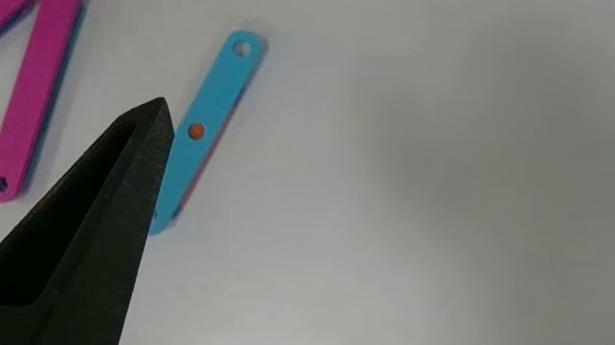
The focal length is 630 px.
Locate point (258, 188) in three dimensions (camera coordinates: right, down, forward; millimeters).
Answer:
(-25, 8, 337)

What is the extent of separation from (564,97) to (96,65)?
0.848 ft

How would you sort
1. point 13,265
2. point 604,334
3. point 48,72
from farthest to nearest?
point 48,72
point 604,334
point 13,265

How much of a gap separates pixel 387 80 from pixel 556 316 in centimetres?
15.0

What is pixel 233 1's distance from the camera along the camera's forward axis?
350 millimetres

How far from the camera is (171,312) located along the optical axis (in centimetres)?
33.6

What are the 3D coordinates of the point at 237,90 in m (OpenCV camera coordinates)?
(-0.036, -0.044, 0.332)

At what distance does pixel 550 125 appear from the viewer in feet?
1.051

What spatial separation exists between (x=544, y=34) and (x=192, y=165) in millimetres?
201

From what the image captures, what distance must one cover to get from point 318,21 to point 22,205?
19.1 centimetres

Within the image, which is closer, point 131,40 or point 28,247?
point 28,247

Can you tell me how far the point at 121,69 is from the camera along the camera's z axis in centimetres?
35.4

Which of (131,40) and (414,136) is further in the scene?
(131,40)

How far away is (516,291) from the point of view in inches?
12.35

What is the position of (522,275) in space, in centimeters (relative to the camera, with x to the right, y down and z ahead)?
(11.1, 5.3, 31.4)

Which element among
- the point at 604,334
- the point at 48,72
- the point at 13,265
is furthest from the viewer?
the point at 48,72

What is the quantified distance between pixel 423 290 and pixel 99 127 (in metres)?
0.196

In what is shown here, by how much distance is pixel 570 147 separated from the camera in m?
0.318

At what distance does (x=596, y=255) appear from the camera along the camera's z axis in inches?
12.22

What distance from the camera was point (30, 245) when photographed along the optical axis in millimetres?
95

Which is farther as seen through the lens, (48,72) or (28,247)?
(48,72)

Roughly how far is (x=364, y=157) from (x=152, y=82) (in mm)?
125

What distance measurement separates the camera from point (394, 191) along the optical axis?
327 mm
